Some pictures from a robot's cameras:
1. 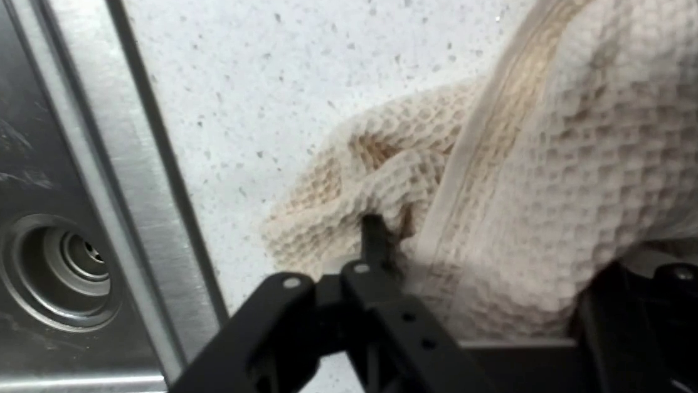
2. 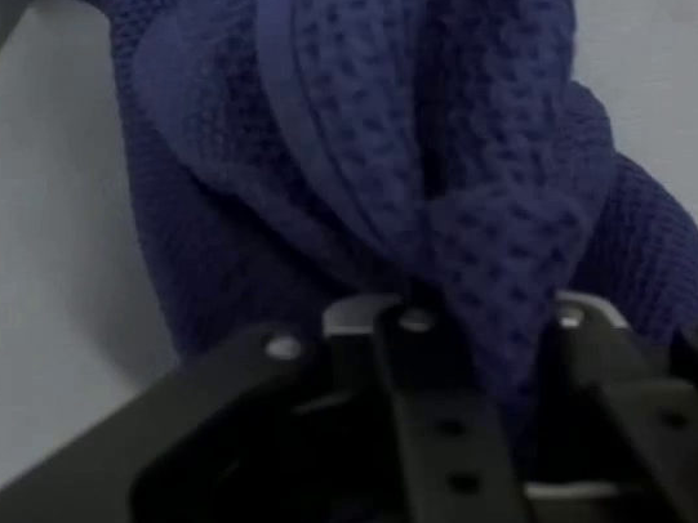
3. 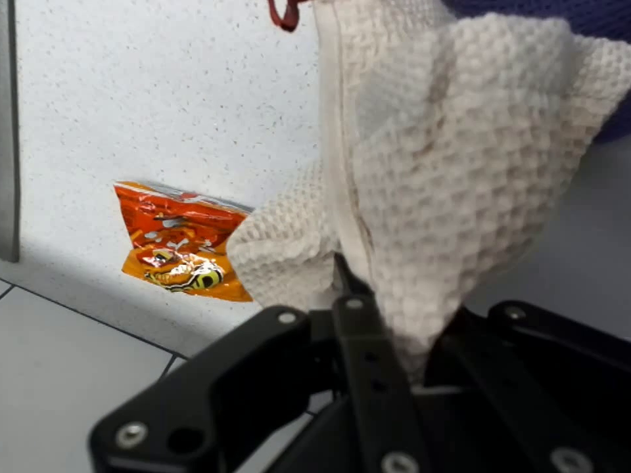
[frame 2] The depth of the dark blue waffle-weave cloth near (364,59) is 132 mm.
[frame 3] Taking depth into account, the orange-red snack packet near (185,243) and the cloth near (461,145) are 312 mm apart.
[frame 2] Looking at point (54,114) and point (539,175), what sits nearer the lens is point (539,175).
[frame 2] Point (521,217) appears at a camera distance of 130 mm.
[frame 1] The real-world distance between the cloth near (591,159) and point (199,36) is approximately 144 mm.
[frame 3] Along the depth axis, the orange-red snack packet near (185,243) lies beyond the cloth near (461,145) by 276 mm.
